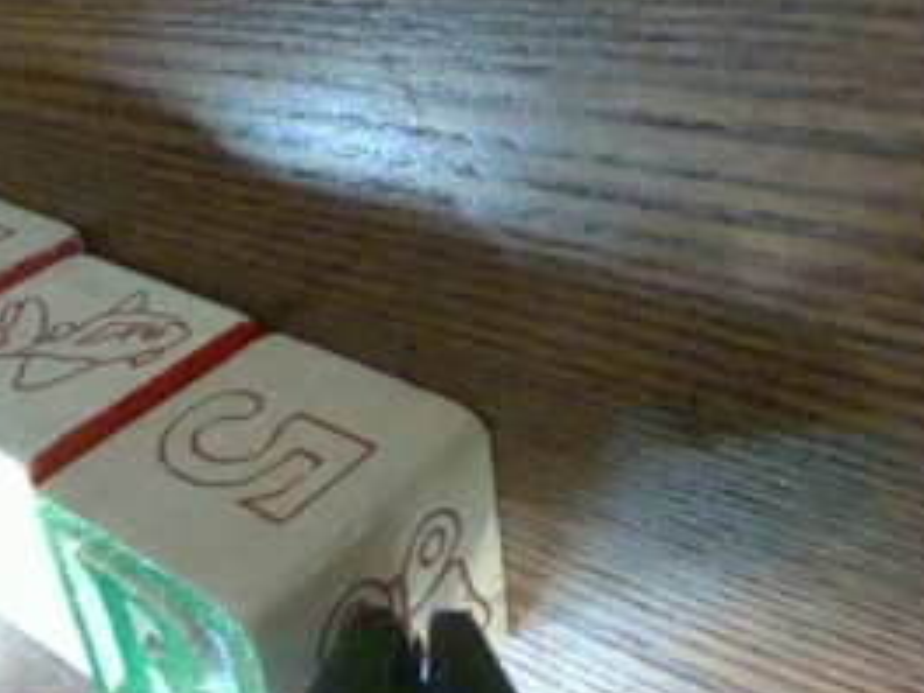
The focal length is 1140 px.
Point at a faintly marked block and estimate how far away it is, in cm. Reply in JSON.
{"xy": [281, 502], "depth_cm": 9.7}
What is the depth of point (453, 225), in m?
0.097
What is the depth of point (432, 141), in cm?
9.4
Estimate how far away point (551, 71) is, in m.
0.083
